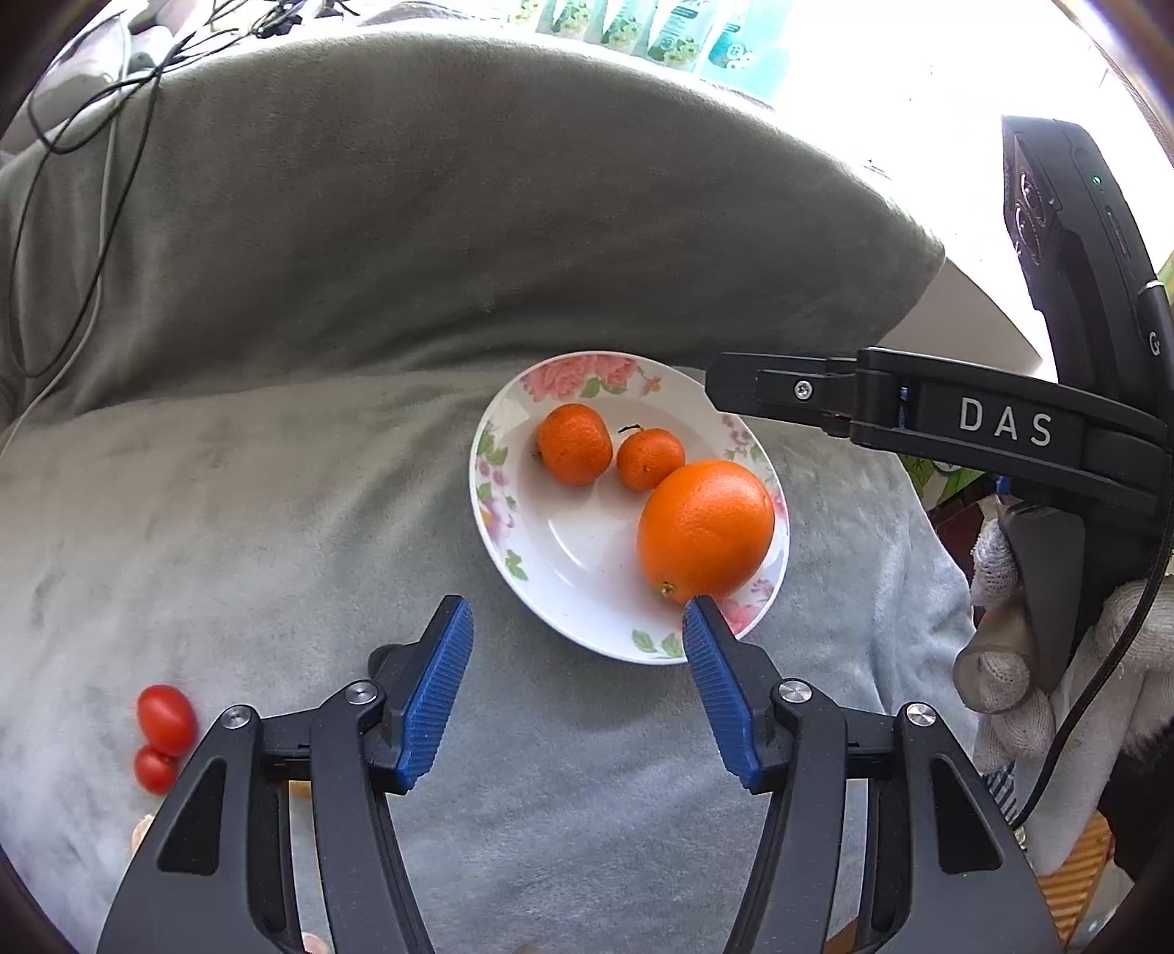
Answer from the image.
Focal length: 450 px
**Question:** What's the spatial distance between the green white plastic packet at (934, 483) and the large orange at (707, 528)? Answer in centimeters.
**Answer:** roughly 66.6 cm

